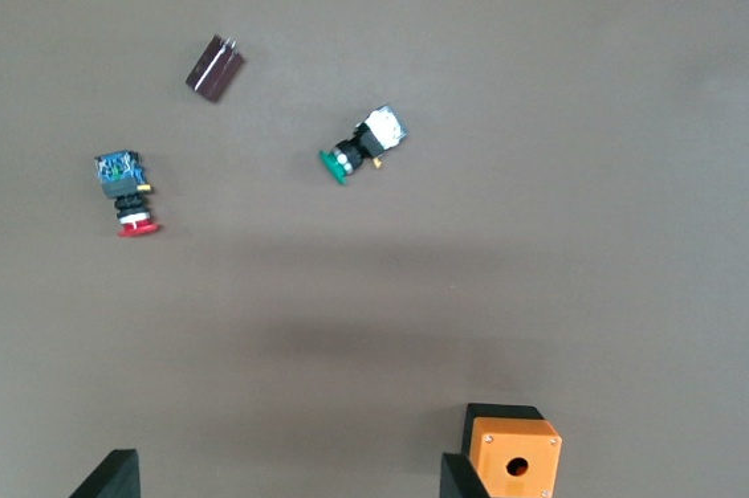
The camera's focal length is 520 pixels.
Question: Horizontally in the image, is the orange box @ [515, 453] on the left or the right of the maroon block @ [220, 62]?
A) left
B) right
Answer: B

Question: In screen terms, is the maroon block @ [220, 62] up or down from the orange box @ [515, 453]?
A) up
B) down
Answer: A

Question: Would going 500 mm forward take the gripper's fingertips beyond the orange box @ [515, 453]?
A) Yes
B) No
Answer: A

